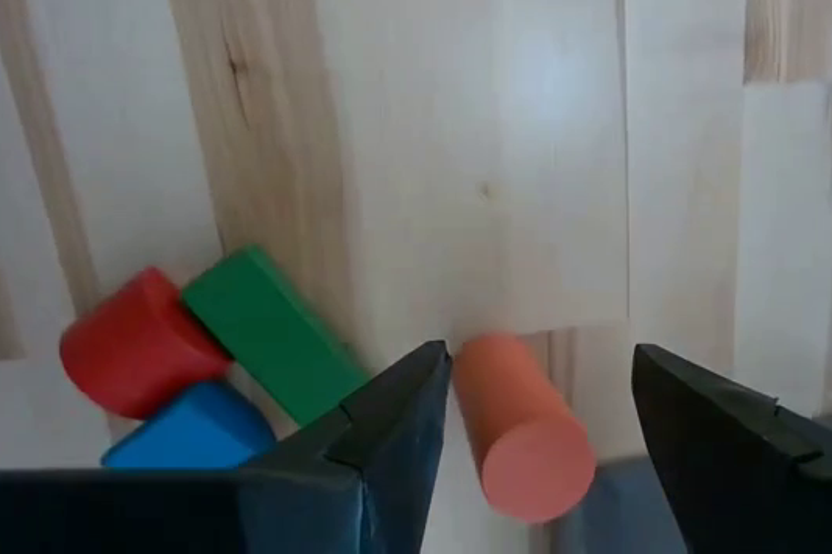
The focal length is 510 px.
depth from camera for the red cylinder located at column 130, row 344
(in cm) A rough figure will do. 14 centimetres
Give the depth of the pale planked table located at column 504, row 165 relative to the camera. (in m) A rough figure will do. 0.17 metres
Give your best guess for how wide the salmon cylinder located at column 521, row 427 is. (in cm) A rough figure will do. 3 centimetres
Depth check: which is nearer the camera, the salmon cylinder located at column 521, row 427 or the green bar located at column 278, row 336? The salmon cylinder
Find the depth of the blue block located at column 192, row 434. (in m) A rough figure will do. 0.14 metres
